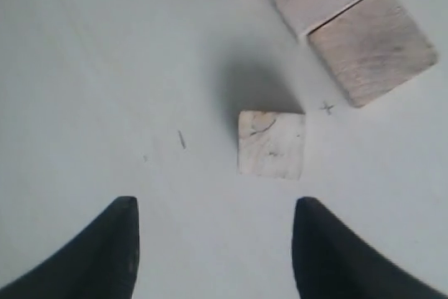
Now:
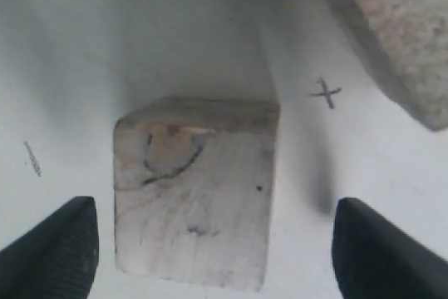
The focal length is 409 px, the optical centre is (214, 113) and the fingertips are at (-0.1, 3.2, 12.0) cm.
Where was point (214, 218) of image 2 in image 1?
[280, 148]
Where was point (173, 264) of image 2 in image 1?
[262, 168]
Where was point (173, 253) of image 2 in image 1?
[262, 163]
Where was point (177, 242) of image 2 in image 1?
[264, 159]
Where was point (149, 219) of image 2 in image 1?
[252, 149]
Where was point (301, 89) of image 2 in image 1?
[315, 106]
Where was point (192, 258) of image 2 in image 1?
[270, 166]
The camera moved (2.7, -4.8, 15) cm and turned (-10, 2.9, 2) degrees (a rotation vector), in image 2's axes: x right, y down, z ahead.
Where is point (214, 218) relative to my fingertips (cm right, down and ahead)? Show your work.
Same point in image 1: (280, 148)
Lens distortion: small
With the camera's turn undone = (280, 148) rotated by (10, -2.9, -2) degrees = (259, 74)
Shift in y = 74 - 218 = -144 px
Pixels from centre = 74 - 113 = -39 px
Depth = (focal length * move down - pixels from centre * move ahead) / shift = (409 * (-4.8) - (-39) * 15) / (-144) = (-1963.2 - (-585)) / (-144) = -1378.2 / (-144) = 9.6 cm
Right of the camera = (x - centre x) * depth / focal length = (214 - 214) * 9.6 / 409 = 0.0 cm
Down from the camera = (y - centre y) * depth / focal length = (218 - 113) * 9.6 / 409 = 2.5 cm
Offset = (right, down, depth) - fingertips = (0.0, 2.5, 9.6) - (-0.1, 3.2, 12.0) = (0.1, -0.7, -2.4) cm
Is that point where the fingertips would close? maybe
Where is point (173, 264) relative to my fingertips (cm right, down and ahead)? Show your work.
Same point in image 1: (262, 168)
Lens distortion: small
With the camera's turn undone = (262, 168) rotated by (10, -2.9, -2) degrees = (241, 95)
Shift in y = 95 - 264 = -169 px
Pixels from centre = 95 - 113 = -18 px
Depth = (focal length * move down - pixels from centre * move ahead) / shift = (409 * (-4.8) - (-18) * 15) / (-169) = (-1963.2 - (-270)) / (-169) = -1693.2 / (-169) = 10.0 cm
Right of the camera = (x - centre x) * depth / focal length = (173 - 214) * 10.0 / 409 = -1.0 cm
Down from the camera = (y - centre y) * depth / focal length = (264 - 113) * 10.0 / 409 = 3.7 cm
Offset = (right, down, depth) - fingertips = (-1.0, 3.7, 10.0) - (-0.1, 3.2, 12.0) = (-0.9, 0.5, -2.0) cm
Is that point where the fingertips would close? yes
